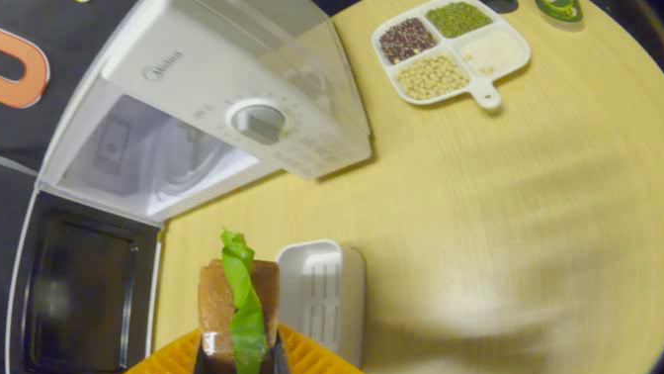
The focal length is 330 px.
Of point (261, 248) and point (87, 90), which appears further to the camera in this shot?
point (261, 248)

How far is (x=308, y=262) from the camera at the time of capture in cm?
30.3

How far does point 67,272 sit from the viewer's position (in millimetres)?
323

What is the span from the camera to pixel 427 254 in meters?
0.263

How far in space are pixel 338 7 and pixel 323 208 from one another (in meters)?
0.464

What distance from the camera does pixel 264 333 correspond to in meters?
0.106

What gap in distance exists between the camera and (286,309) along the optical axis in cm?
28.9

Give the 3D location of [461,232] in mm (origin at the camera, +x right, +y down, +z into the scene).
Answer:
(115, 40, 254)

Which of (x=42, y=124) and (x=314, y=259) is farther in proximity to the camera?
(x=42, y=124)

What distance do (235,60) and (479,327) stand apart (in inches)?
11.08

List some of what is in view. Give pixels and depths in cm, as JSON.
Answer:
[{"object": "white microwave", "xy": [224, 99], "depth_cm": 20.8}]

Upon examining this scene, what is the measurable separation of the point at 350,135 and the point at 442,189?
10.0 centimetres

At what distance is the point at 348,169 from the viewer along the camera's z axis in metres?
0.343

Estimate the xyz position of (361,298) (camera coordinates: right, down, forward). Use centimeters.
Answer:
(3.1, 10.8, 26.2)

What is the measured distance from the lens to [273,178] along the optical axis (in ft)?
1.316

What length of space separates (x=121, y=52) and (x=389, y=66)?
0.959 feet

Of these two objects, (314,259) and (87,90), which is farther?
(314,259)

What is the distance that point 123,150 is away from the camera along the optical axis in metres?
0.441
